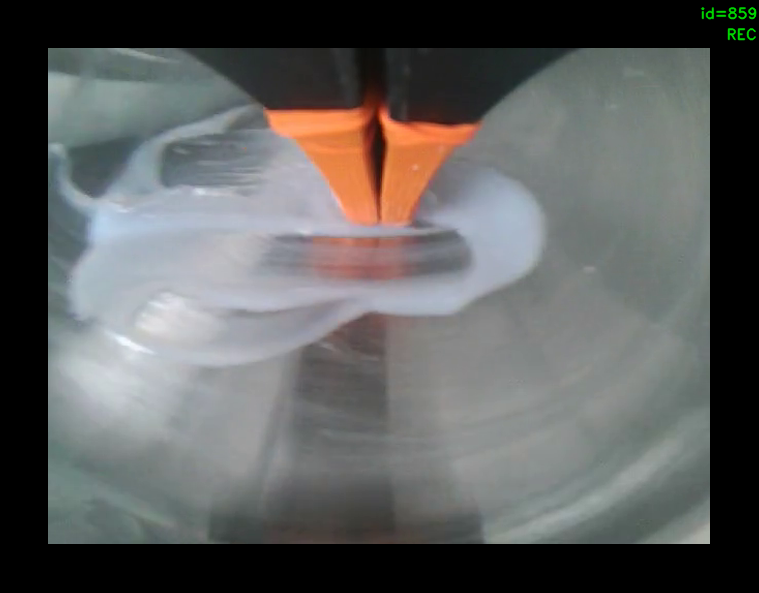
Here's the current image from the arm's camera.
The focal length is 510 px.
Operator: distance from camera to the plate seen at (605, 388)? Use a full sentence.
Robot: The plate seen at (605, 388) has a depth from the camera of 0.11 m.
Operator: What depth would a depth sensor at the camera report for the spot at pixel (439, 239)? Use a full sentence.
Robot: The camera is separated from the spot at pixel (439, 239) by 0.12 m.
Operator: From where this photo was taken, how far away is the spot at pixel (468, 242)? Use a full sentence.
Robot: The depth of the spot at pixel (468, 242) is 0.12 m.
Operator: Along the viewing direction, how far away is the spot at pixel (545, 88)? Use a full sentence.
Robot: From the viewpoint of this photo, the spot at pixel (545, 88) is 0.13 m away.
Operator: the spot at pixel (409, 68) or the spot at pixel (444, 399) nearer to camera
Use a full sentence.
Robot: Checking the spot at pixel (409, 68) against the spot at pixel (444, 399), the one with less depth is the spot at pixel (409, 68).
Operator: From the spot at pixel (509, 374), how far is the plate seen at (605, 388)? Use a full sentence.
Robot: A straight line from the spot at pixel (509, 374) to the plate seen at (605, 388) would be 0.02 m long.
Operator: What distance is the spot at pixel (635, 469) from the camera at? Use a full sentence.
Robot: In camera coordinates, the spot at pixel (635, 469) has a depth of 0.11 m.
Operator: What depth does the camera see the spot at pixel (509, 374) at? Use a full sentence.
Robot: The scene depth at the spot at pixel (509, 374) is 0.12 m.
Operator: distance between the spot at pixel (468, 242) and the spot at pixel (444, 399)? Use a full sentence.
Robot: A straight line from the spot at pixel (468, 242) to the spot at pixel (444, 399) would be 0.04 m long.
